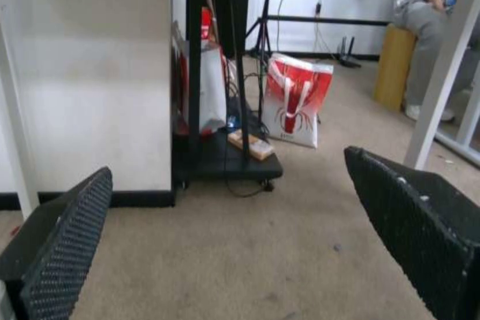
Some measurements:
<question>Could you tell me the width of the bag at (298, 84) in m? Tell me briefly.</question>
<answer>About 0.26 m.</answer>
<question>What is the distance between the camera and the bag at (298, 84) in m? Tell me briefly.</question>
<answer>That's 1.30 m.</answer>
